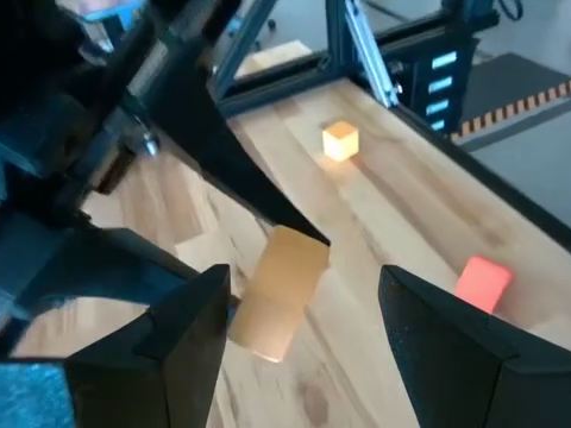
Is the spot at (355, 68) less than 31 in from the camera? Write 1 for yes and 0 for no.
1
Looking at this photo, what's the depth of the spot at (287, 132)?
Roughly 20.4 in from the viewpoint.
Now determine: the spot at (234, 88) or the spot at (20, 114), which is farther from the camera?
It's the spot at (234, 88).
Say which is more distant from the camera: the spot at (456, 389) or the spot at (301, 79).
The spot at (301, 79) is farther.
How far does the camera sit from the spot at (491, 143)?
It's about 69.0 in away.
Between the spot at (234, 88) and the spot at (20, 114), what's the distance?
Close to 19.5 in.
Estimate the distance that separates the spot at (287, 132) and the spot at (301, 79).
It's about 4.5 in.
